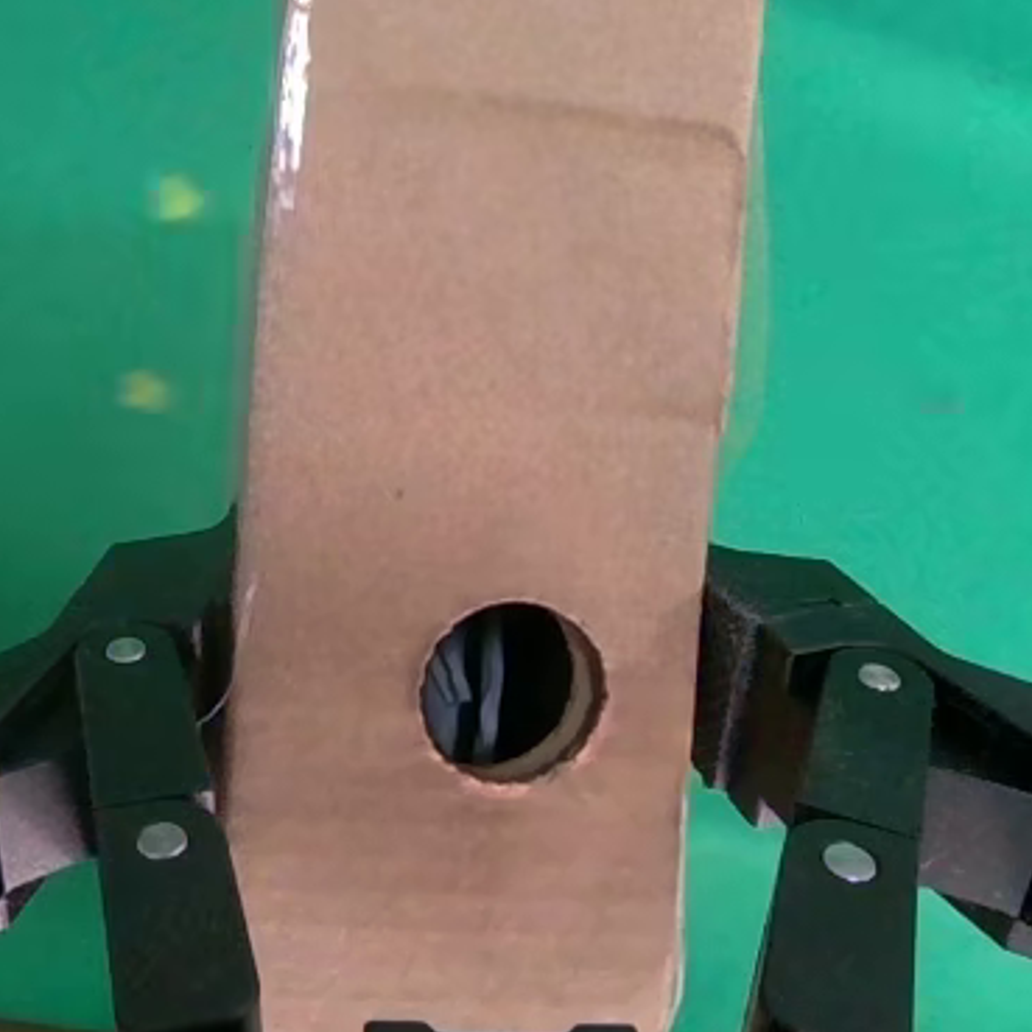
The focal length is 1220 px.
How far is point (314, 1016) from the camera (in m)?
0.128
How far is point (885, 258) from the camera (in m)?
0.403
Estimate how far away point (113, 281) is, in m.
0.377
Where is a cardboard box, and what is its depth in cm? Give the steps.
Location: (504, 208)
Edge pixels: (250, 417), (713, 459)
Size in the image = √((713 - 250)² + (459 - 417)²) = 465 px
Real size ≈ 4.8 cm
Distance = focal length · real size / size in the image = 1220 · 4.8 / 465 = 12.6 cm
